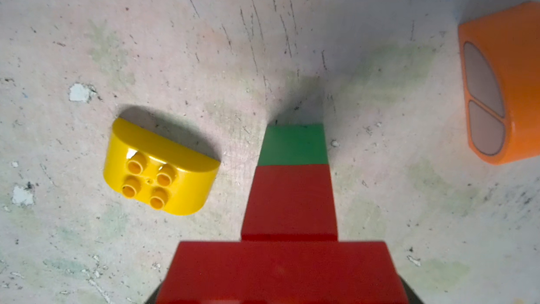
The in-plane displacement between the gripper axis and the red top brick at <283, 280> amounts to 0.1 cm to the right and 2.9 cm up.
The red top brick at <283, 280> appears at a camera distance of 6.6 cm.
